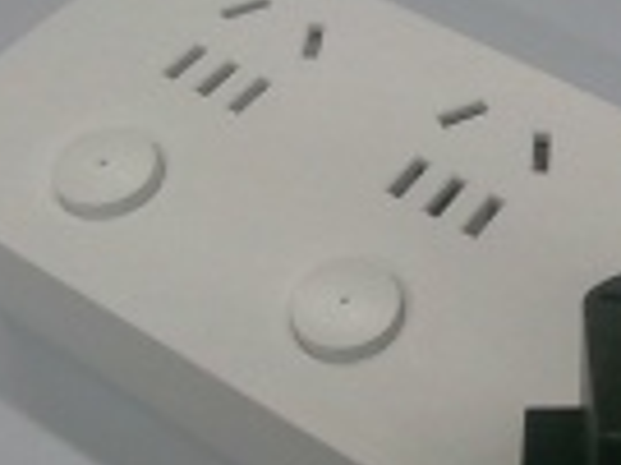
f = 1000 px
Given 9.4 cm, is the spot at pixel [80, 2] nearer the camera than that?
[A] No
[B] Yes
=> [A]
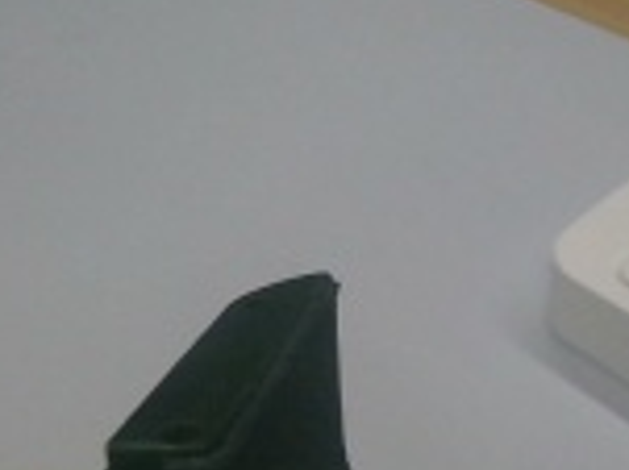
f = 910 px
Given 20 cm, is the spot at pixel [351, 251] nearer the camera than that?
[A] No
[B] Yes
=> [A]
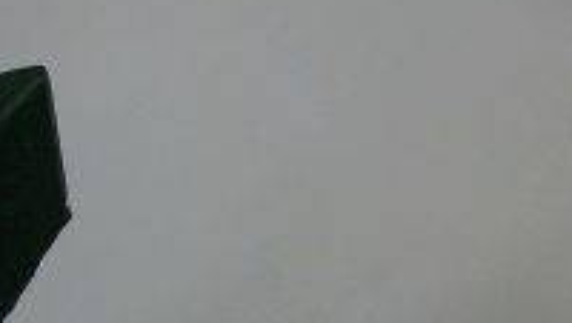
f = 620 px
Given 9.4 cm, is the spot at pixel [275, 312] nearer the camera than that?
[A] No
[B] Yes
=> [A]
